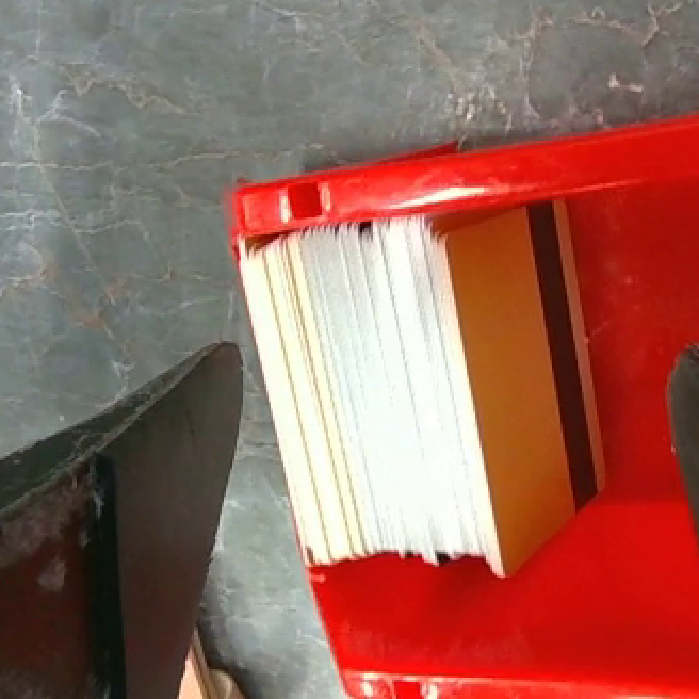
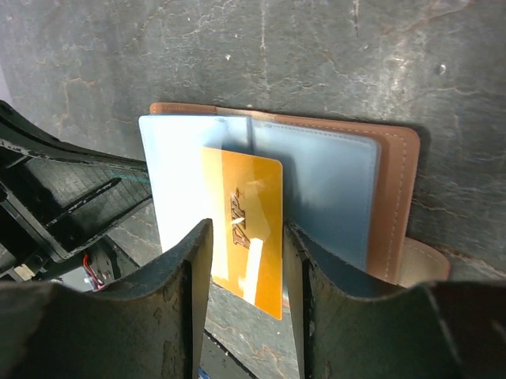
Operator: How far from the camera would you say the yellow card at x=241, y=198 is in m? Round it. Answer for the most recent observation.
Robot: 0.15
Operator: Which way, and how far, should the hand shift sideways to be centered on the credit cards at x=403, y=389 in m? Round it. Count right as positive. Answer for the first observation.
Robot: -0.01
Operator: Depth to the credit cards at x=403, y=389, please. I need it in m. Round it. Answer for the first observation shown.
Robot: 0.20
